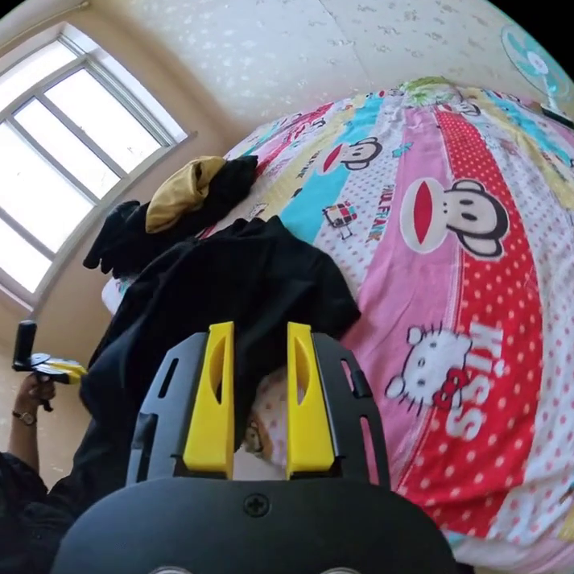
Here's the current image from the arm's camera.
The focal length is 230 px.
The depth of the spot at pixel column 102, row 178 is 117 centimetres.
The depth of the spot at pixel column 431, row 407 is 14 centimetres.
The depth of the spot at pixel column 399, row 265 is 25 centimetres.
